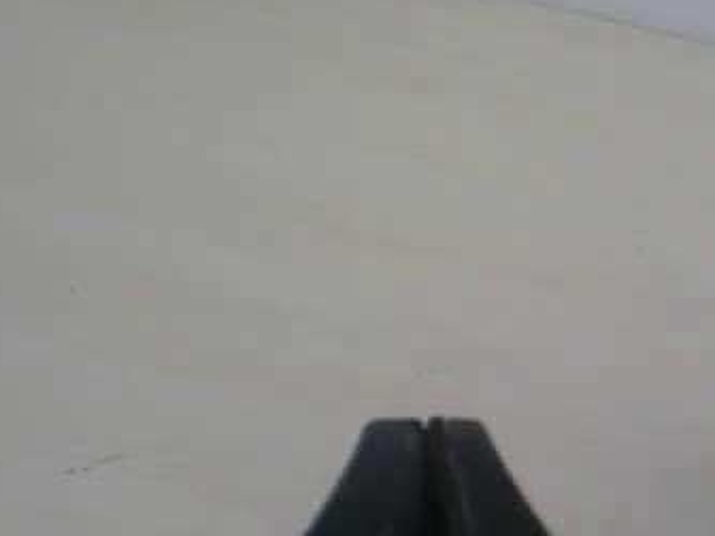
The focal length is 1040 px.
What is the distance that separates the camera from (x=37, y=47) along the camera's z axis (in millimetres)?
521

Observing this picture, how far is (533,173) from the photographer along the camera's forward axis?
0.50 metres

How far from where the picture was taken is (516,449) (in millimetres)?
363

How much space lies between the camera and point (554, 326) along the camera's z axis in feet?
1.37

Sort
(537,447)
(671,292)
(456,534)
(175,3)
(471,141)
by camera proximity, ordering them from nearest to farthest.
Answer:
(456,534) < (537,447) < (671,292) < (471,141) < (175,3)

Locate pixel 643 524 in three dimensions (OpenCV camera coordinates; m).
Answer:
(0.095, 0.085, 0.347)

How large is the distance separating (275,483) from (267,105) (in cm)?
23.0

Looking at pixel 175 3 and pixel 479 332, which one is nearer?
pixel 479 332

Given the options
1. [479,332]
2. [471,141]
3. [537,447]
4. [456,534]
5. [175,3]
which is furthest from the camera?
[175,3]

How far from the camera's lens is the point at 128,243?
16.42 inches

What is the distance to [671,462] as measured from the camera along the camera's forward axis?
36.9 centimetres

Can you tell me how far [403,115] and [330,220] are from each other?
0.10m

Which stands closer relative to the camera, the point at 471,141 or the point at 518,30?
the point at 471,141

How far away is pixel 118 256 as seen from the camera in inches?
16.16

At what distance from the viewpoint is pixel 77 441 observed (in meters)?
0.34

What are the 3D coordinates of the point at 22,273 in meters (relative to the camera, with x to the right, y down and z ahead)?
(-0.123, 0.002, 0.396)

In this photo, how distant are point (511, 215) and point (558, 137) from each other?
0.08 m

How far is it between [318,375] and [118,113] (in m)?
0.18

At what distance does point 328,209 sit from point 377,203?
0.076 feet

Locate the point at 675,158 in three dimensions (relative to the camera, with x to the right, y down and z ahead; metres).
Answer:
(0.165, -0.057, 0.534)

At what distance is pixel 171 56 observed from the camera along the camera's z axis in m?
0.54

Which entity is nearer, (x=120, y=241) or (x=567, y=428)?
(x=567, y=428)

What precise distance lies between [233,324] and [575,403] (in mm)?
130
